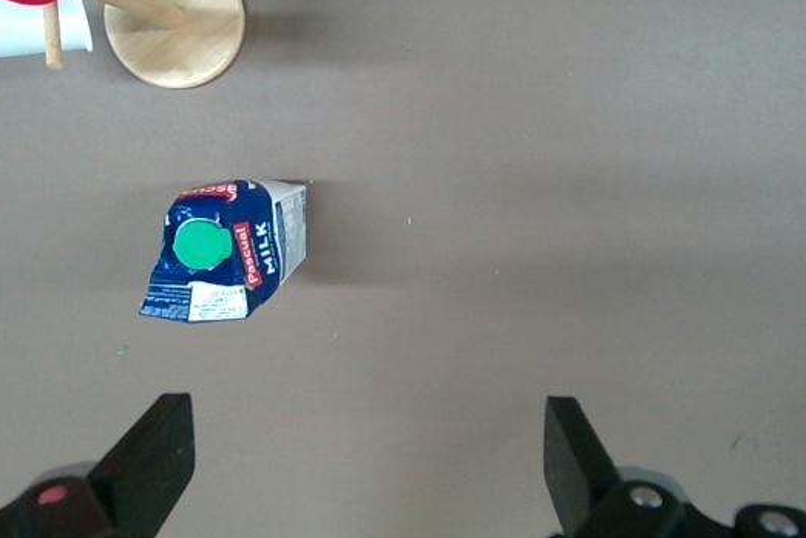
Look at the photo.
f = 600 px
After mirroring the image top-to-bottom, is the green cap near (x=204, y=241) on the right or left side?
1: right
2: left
2
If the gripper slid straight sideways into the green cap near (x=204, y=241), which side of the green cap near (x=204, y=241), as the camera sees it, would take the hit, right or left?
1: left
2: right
2
